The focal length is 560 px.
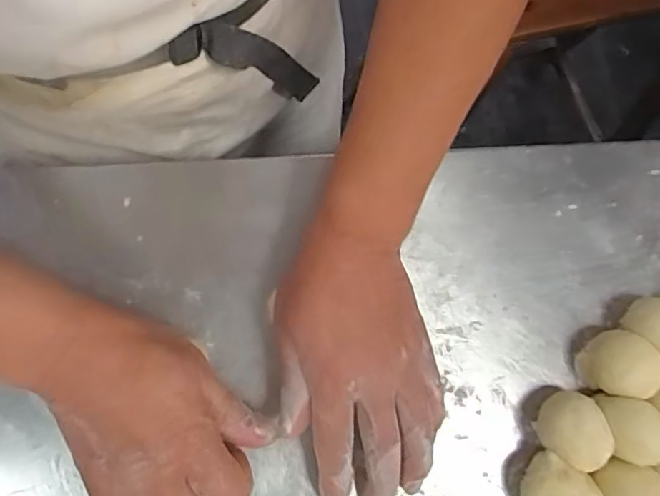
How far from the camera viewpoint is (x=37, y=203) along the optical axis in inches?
14.62

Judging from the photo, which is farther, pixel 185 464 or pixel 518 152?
pixel 518 152

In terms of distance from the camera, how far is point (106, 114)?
0.367 metres

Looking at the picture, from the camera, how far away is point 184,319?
0.372 metres

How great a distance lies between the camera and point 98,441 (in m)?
0.299

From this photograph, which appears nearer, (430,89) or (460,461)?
(430,89)

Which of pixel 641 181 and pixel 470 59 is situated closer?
pixel 470 59

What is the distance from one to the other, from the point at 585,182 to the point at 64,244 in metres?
0.373

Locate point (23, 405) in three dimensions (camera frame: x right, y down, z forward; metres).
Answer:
(-0.195, 0.100, 0.345)

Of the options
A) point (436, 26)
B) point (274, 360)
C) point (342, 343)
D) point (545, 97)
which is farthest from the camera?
point (545, 97)

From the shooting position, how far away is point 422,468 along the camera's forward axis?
1.136 feet

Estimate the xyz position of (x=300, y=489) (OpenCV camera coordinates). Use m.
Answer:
(-0.019, 0.150, 0.359)

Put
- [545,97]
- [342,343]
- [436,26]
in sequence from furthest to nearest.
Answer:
[545,97]
[342,343]
[436,26]

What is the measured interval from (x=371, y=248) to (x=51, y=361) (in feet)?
0.612

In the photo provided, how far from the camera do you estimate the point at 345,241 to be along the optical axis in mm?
326

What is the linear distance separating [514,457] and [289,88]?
1.051 feet

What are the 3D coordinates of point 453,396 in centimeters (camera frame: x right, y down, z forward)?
(8.0, 9.7, 38.4)

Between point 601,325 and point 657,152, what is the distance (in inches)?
5.62

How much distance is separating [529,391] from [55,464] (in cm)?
30.8

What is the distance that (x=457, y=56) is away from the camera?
0.299 metres

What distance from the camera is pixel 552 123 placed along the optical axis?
1.345 m

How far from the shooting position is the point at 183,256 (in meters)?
0.381

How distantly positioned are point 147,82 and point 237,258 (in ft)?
0.431
